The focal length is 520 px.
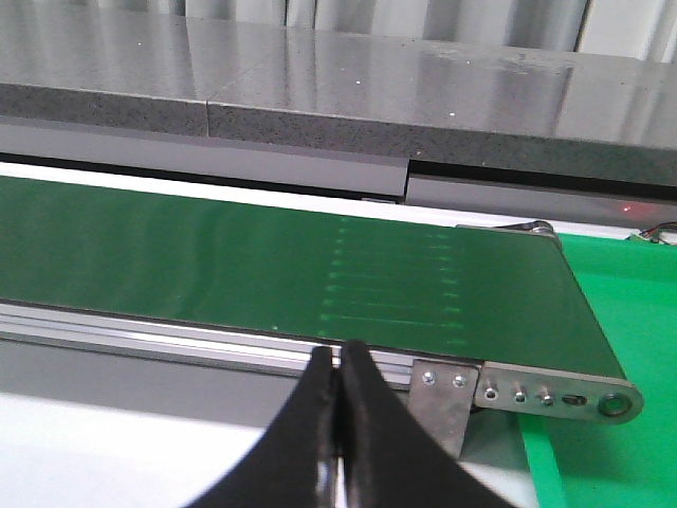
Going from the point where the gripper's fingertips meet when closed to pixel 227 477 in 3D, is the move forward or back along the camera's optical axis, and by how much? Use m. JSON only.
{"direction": "back", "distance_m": 0.049}

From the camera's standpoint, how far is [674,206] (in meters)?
0.57

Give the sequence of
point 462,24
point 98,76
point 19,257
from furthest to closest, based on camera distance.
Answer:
point 462,24 → point 98,76 → point 19,257

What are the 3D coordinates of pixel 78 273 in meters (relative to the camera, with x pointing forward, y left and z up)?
(0.314, 0.153, -0.019)

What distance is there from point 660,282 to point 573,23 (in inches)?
30.37

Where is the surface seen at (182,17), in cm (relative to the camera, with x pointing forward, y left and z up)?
(104.2, 30.3, 44.5)

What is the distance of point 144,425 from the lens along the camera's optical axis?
310mm

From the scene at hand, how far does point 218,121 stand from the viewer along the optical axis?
558 mm

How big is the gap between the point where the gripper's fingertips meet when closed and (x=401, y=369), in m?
0.17

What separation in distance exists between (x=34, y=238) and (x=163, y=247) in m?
0.08

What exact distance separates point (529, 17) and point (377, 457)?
1170mm

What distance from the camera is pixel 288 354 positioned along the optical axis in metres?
0.28

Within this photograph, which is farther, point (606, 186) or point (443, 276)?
point (606, 186)

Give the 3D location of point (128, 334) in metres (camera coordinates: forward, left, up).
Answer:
(0.290, 0.114, -0.051)

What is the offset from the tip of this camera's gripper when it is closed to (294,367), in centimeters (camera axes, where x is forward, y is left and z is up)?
(16.8, 2.5, -3.7)

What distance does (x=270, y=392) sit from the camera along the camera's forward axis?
0.34 m

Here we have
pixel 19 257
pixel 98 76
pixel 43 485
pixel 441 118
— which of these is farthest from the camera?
pixel 98 76

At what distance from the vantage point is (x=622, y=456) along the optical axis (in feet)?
1.02

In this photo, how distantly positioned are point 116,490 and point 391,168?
41.2 cm

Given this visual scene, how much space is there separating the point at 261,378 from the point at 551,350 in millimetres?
181

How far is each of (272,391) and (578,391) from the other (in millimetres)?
181

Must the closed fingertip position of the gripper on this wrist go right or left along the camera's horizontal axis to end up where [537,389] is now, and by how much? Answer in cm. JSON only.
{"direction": "right", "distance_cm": 10.1}

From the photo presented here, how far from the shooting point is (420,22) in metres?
1.05

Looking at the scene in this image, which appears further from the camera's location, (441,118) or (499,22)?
(499,22)

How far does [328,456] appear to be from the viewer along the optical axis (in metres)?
0.07

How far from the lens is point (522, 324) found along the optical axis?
30.2 cm

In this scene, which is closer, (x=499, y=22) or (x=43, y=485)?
(x=43, y=485)
